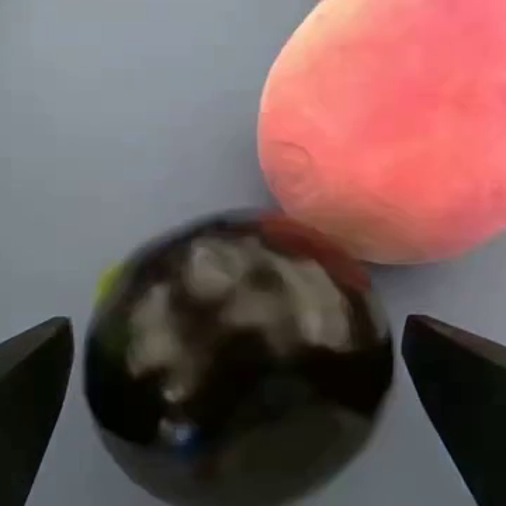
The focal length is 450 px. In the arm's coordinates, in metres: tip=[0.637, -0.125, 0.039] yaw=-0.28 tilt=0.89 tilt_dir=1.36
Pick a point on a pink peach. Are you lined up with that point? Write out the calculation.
Pink peach: at (416, 120)
Spot straight below the gripper: (237, 331)
Error right in the picture ≈ 0.040 m
Error up in the picture ≈ 0.035 m
Picture right, in the arm's axes = (cos(yaw), sin(yaw)) = (cos(-0.28), sin(-0.28)) = (0.961, -0.276)
Picture up, in the arm's axes = (-sin(yaw), cos(yaw)) = (0.276, 0.961)
Move = error right * picture right + error up * picture up = 0.040 * (0.961, -0.276) + 0.035 * (0.276, 0.961) = (0.048, 0.023) m
Target = tip + move = (0.637, -0.125) + (0.048, 0.023) = (0.685, -0.102) m
Length of the move = sqrt(0.048^2 + 0.023^2) = 0.053 m
Lined up (within 0.02 m)? 0.053 >= 0.02, so no
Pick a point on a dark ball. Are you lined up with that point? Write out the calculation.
Dark ball: at (236, 350)
Spot straight below the gripper: (237, 331)
Error right in the picture ≈ 0.000 m
Error up in the picture ≈ -0.014 m
Picture right, in the arm's axes = (cos(yaw), sin(yaw)) = (cos(-0.28), sin(-0.28)) = (0.961, -0.276)
Picture up, in the arm's axes = (-sin(yaw), cos(yaw)) = (0.276, 0.961)
Move = error right * picture right + error up * picture up = 0.000 * (0.961, -0.276) + (-0.014) * (0.276, 0.961) = (-0.004, -0.013) m
Target = tip + move = (0.637, -0.125) + (-0.004, -0.013) = (0.633, -0.138) m
Length of the move = sqrt((-0.004)^2 + (-0.013)^2) = 0.014 m
Lined up (within 0.02 m)? 0.014 < 0.02, so yes
